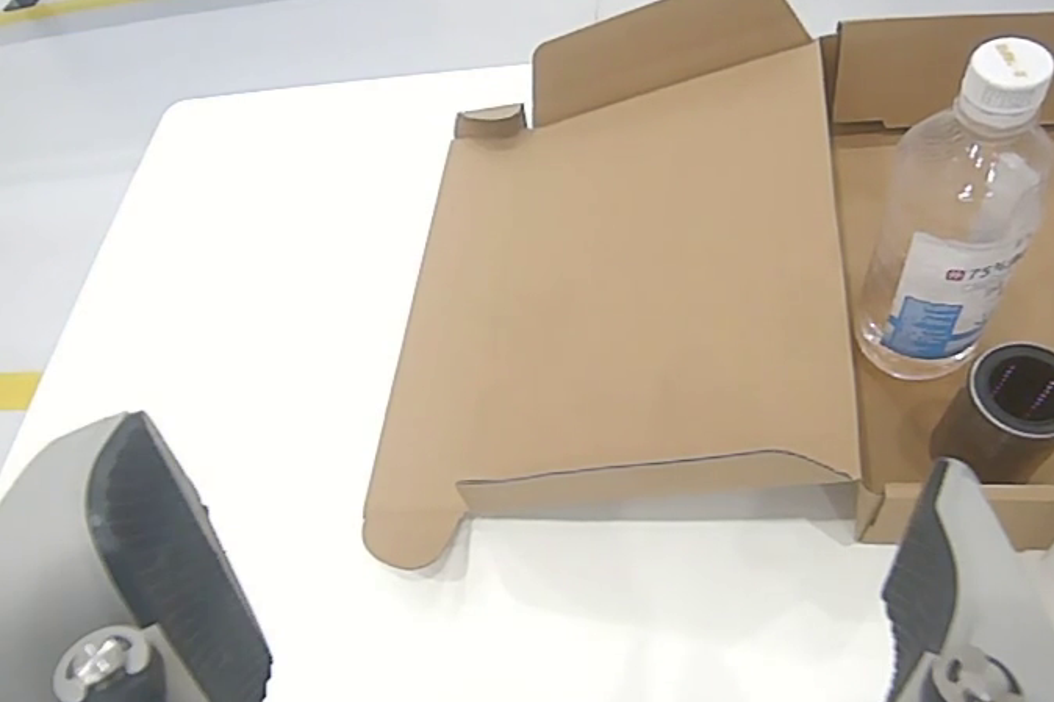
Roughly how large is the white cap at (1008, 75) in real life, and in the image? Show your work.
Actual size ≈ 3.4 cm
Edges: (991, 128), (1021, 37)
Size in the image = √((1021 − 991)² + (128 − 37)²) = 96 px
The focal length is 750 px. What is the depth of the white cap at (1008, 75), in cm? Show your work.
Distance from the camera = focal length × actual size / size in the image = 750 × 3.4 / 96 = 26.6 cm
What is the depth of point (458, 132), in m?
0.57
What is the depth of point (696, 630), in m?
0.38
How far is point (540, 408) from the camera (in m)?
0.42
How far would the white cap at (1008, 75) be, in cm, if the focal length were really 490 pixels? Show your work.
Distance from the camera = focal length × actual size / size in the image = 490 × 3.4 / 96 = 17.4 cm
